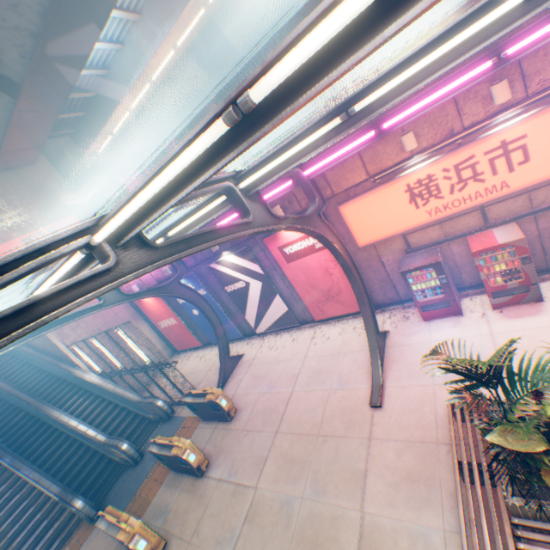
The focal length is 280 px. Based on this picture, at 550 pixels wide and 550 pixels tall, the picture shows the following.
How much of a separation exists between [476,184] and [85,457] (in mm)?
17571

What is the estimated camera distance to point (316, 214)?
7.82 metres

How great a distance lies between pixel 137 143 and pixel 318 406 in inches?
918

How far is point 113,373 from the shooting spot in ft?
46.3

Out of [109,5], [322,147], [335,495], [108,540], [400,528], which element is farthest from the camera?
[109,5]

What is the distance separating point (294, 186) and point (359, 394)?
6434 mm

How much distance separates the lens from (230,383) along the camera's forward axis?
12.2 m

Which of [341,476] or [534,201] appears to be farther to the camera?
[534,201]

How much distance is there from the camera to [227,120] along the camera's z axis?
1679 millimetres

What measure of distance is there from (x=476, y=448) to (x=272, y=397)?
6140mm

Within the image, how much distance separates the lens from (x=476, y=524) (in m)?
4.63

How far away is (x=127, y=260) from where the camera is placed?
324 centimetres

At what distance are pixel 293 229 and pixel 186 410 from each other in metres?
10.1

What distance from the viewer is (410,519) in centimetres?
515

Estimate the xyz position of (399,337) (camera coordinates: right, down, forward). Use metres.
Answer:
(4.07, 2.04, 9.01)

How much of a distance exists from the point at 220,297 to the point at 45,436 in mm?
10074

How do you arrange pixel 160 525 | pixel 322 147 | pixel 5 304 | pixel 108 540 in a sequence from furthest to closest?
pixel 5 304
pixel 108 540
pixel 160 525
pixel 322 147

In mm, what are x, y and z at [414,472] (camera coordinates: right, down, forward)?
(2906, 4104, 5723)

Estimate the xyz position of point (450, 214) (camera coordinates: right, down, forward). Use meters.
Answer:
(4.91, -1.69, 7.68)

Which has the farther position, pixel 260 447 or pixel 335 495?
pixel 260 447

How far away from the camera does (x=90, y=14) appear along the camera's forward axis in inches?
363

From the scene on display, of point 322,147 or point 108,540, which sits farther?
point 108,540

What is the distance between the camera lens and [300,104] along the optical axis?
1.67 metres
